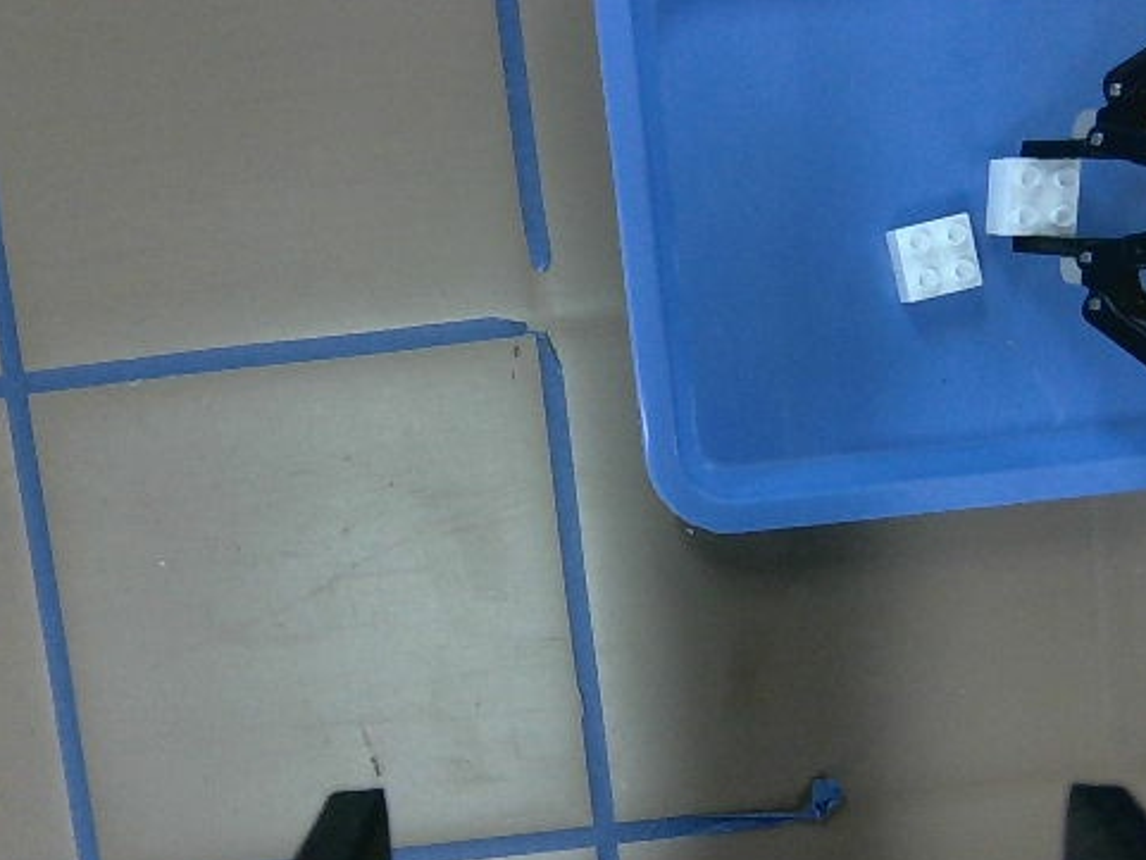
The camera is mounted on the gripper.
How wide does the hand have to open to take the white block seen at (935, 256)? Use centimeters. 3.6 cm.
